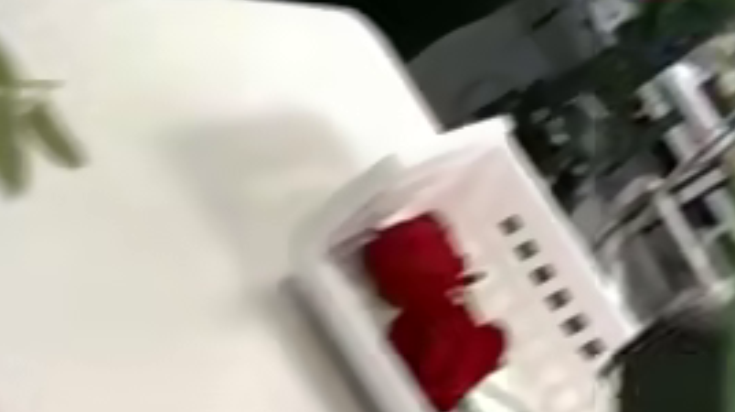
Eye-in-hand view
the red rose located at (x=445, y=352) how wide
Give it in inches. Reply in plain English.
Somewhere near 2.7 inches.
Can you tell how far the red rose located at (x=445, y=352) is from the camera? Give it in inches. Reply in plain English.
28.4 inches from the camera.
